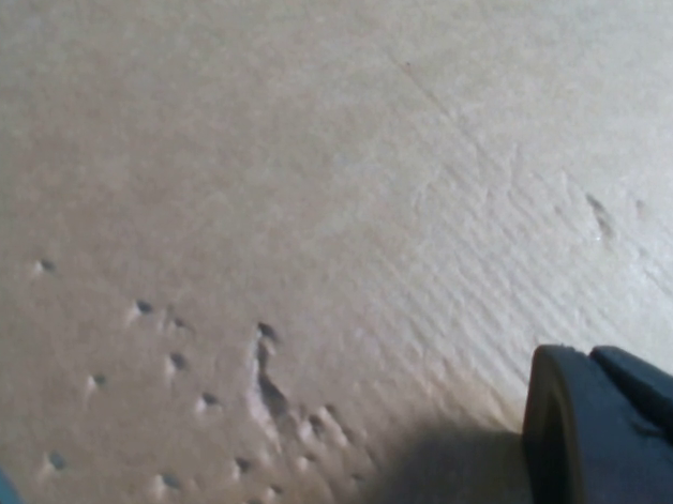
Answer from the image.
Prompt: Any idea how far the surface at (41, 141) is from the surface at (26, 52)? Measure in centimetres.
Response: 2.1cm

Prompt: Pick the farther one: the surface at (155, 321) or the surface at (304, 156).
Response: the surface at (304, 156)

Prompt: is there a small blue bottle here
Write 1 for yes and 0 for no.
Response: 0

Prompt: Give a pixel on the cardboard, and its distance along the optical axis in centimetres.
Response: (314, 211), 13.3cm

